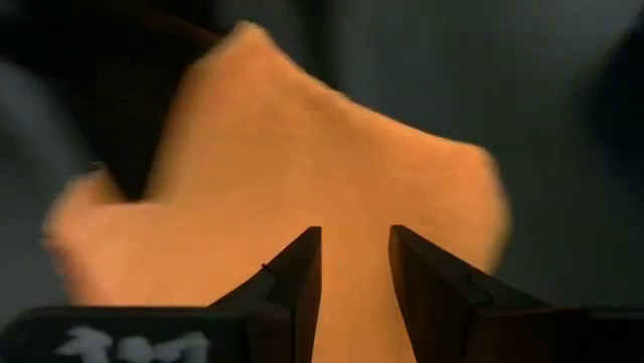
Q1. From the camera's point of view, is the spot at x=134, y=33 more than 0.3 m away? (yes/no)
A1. No.

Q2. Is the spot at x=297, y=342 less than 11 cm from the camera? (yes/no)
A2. Yes.

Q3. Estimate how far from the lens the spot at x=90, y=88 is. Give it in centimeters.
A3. 13.0 cm.

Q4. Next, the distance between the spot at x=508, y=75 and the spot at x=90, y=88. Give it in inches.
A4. 8.7 in.

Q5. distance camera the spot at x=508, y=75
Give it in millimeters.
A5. 199 mm.

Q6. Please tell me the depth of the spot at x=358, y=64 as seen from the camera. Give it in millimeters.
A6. 226 mm.

